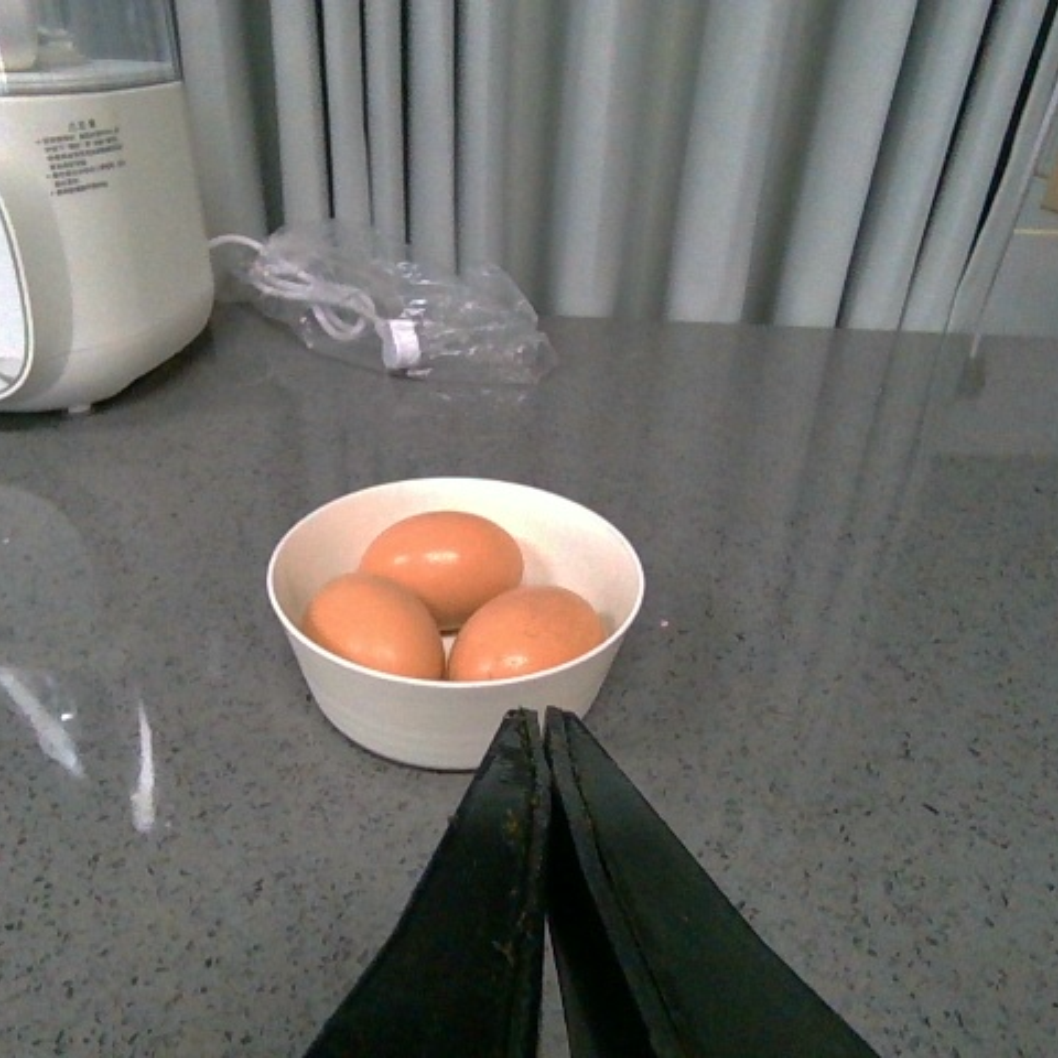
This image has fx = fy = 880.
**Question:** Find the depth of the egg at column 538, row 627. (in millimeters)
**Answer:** Roughly 255 mm.

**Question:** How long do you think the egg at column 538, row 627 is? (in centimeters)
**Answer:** It measures roughly 4.5 cm.

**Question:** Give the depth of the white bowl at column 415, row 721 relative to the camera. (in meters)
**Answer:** I'd estimate 0.245 m.

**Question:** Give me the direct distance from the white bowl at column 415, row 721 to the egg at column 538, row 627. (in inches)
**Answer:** I get 1.8 in.

